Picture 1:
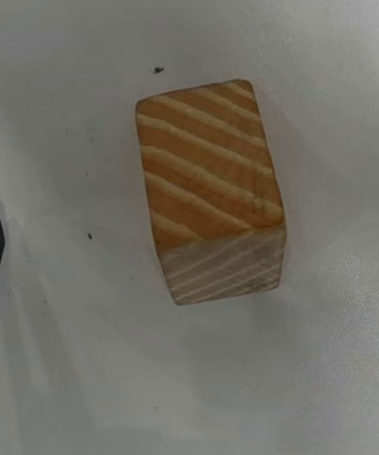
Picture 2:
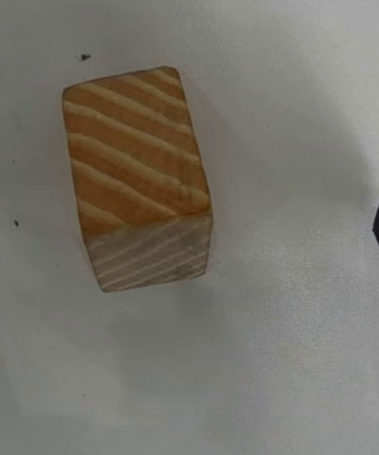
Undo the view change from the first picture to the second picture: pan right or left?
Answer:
left
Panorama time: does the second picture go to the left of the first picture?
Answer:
no
